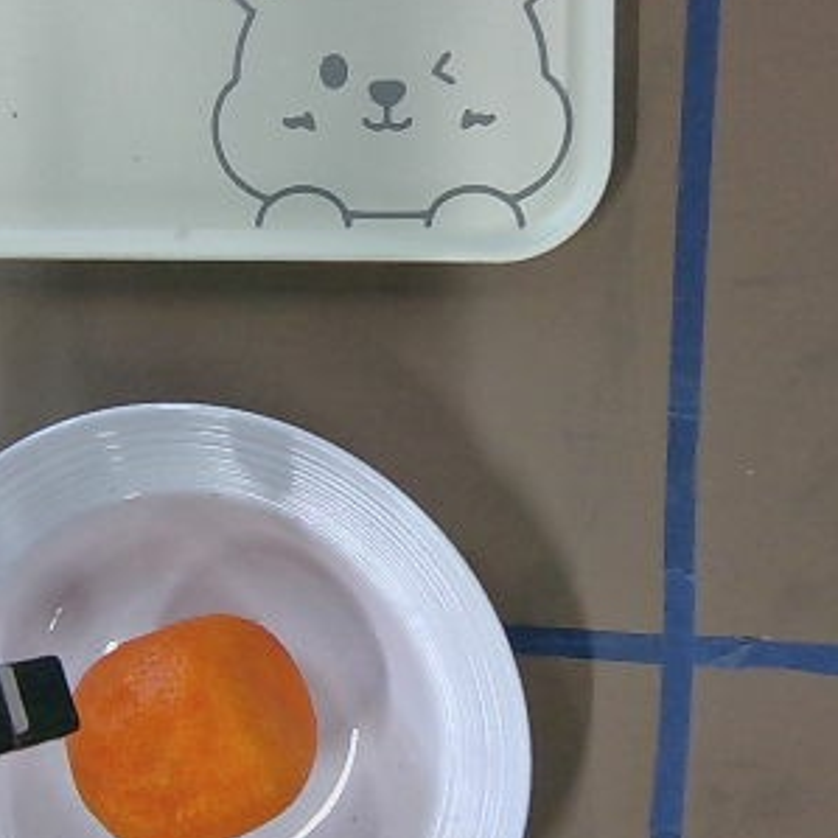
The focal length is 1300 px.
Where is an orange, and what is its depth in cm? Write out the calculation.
Position in the image: (194, 744)
Endpoints: (77, 781), (306, 689)
Span in pixels = √((306 - 77)² + (781 - 689)²) = 247 px
Actual span ≈ 7.4 cm
Distance = focal length × actual span / span in pixels = 1300 × 7.4 / 247 = 38.9 cm
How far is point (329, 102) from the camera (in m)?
0.416
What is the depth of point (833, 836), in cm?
42.4
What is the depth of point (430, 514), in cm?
43.3
